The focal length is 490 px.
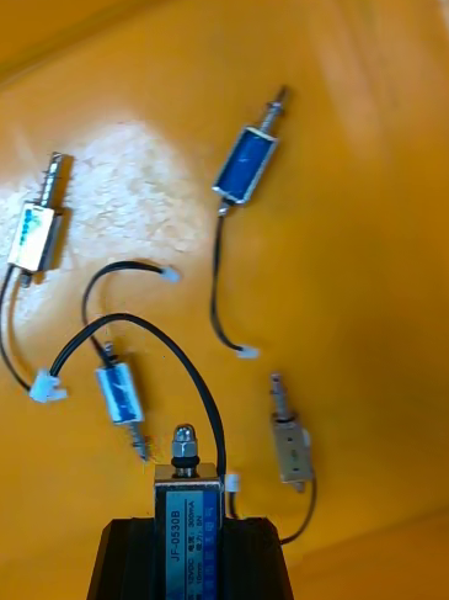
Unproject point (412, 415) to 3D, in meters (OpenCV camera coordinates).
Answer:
(0.089, 0.055, 0.235)

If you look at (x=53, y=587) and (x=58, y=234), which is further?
(x=53, y=587)

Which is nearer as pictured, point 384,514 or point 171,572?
point 171,572

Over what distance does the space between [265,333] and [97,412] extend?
91mm

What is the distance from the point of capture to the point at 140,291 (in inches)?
8.89

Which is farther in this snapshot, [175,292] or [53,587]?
[53,587]

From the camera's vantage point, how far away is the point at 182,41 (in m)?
0.207

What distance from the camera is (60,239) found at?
0.222 m

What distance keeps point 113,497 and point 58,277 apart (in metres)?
0.116

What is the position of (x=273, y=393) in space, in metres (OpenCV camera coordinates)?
(0.023, 0.043, 0.226)

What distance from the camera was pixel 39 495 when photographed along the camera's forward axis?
245mm

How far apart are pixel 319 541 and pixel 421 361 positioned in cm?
10.5

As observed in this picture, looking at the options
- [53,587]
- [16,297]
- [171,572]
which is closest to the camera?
[171,572]

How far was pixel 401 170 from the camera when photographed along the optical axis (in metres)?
0.214

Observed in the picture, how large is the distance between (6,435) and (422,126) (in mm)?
235

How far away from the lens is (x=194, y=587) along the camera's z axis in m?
0.094

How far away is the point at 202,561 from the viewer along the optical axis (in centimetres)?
9.5

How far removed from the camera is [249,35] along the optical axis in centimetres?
20.7

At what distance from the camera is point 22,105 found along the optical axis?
0.695ft

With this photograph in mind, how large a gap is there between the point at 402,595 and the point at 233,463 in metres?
0.091

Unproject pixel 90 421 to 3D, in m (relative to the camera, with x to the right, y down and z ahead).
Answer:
(-0.067, 0.061, 0.237)

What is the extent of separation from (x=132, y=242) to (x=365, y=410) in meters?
0.136

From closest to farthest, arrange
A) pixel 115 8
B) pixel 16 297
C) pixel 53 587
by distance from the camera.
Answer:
pixel 115 8, pixel 16 297, pixel 53 587
